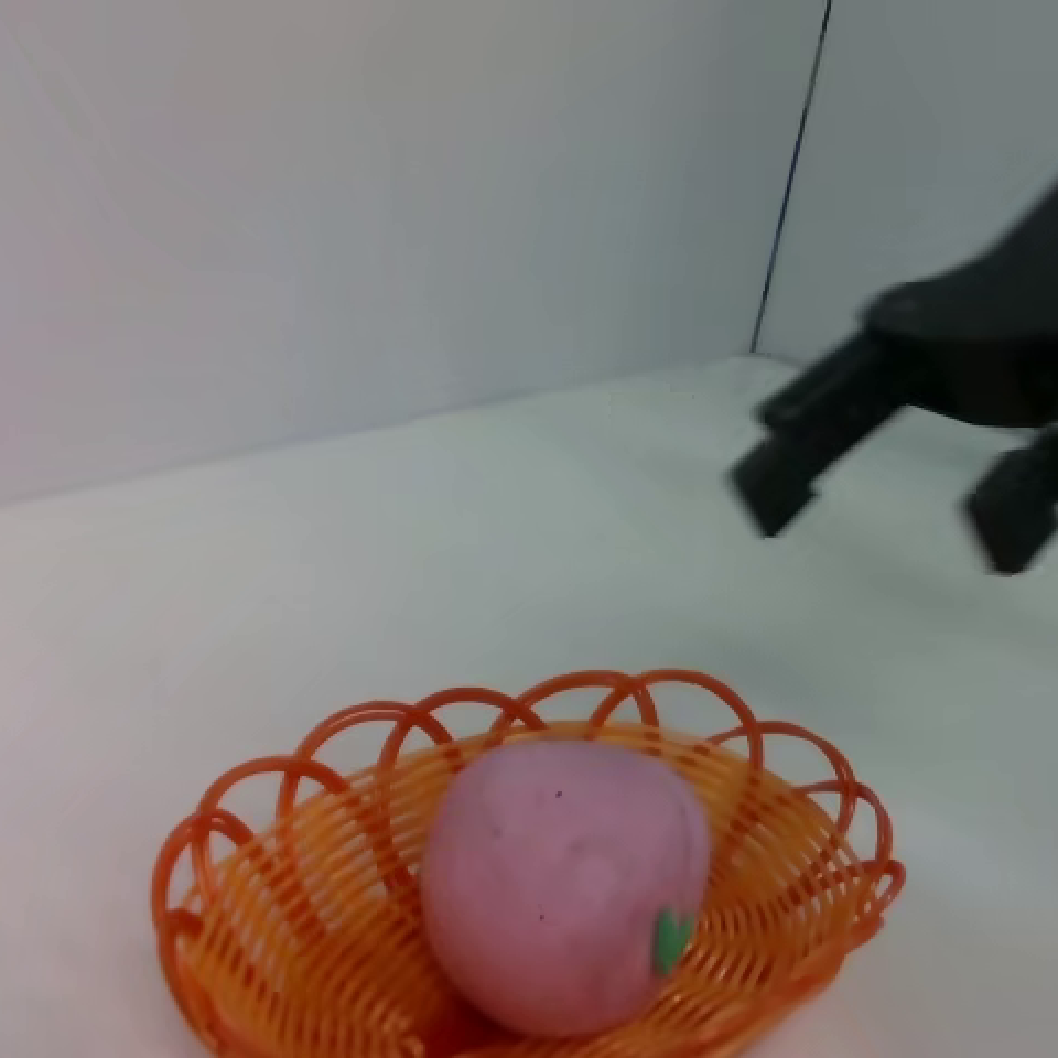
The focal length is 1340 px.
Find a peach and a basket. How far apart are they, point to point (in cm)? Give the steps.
Peach: at (567, 884), depth ≈ 26.0 cm
Basket: at (320, 904), depth ≈ 27.5 cm
Gap in the image plane ≈ 5.2 cm
Depth gap = 27.5 - 26.0 = 1.5 cm
Straight-line distance = √(gap in the image plane² + depth gap²) = √(5.2² + 1.5²) = 5.4 cm
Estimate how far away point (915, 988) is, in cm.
32.3
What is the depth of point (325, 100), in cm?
53.3
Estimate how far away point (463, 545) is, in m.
0.520
